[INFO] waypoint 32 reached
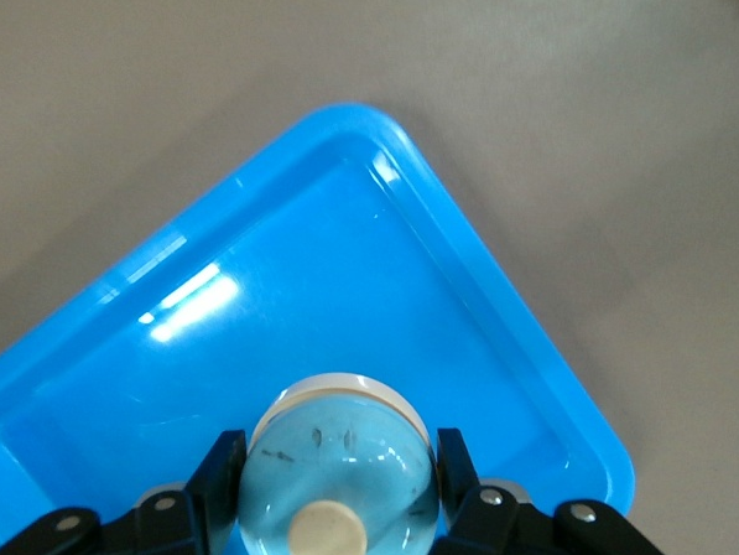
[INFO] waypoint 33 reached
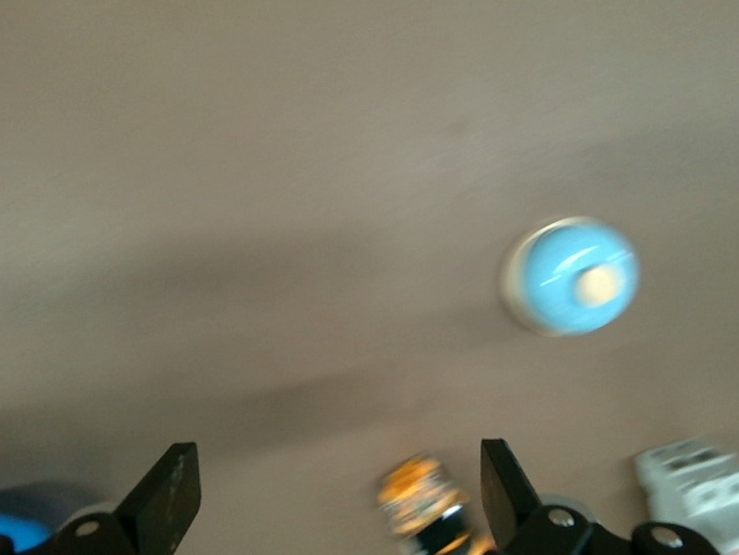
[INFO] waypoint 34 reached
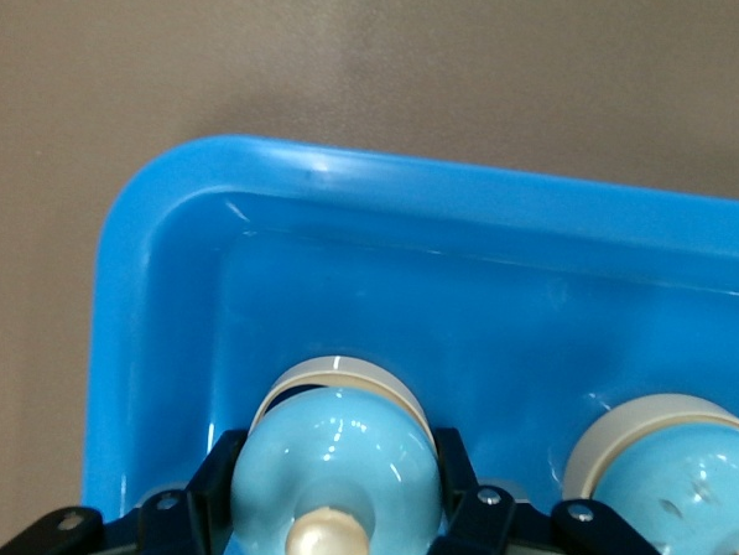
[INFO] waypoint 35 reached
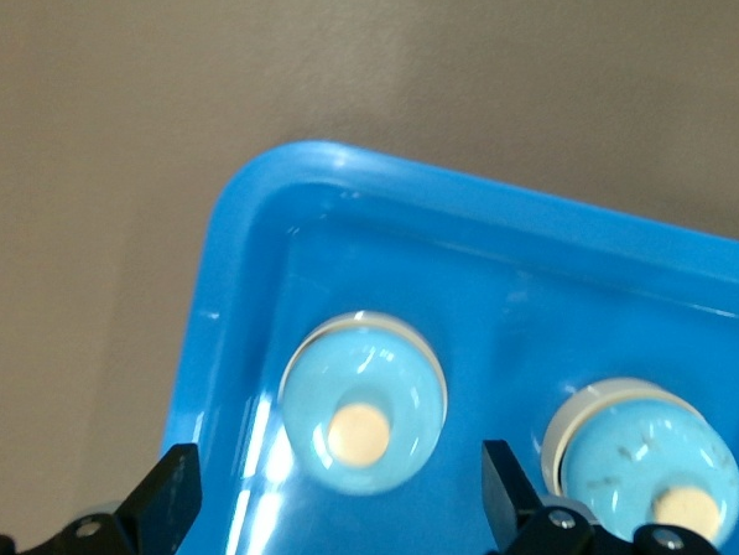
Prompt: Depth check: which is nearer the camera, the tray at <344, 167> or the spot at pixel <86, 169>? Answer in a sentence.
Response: Of the two, the tray at <344, 167> and the spot at pixel <86, 169>, the one nearest the camera is the tray at <344, 167>.

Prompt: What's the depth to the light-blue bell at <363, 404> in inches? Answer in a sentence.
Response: Relative to the camera, the light-blue bell at <363, 404> sits at a depth of 6.0 inches.

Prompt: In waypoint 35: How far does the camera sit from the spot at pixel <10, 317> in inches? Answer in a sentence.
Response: The spot at pixel <10, 317> appears at a camera distance of 7.7 inches.

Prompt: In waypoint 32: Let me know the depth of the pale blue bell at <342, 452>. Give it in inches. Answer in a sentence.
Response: The pale blue bell at <342, 452> lies at roughly 4.7 inches from the camera.

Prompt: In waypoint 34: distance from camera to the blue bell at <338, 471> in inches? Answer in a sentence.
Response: The blue bell at <338, 471> sits 4.6 inches from the camera.

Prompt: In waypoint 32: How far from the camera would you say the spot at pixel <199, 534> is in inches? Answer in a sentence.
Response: The range from the camera to the spot at pixel <199, 534> is 4.3 inches.

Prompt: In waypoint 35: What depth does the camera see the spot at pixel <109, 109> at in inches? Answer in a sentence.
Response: The camera's distance to the spot at pixel <109, 109> comes out to 7.4 inches.

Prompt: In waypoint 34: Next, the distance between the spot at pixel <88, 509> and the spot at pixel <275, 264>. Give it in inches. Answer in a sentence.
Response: The spot at pixel <88, 509> and the spot at pixel <275, 264> sit about 3.1 inches from each other.

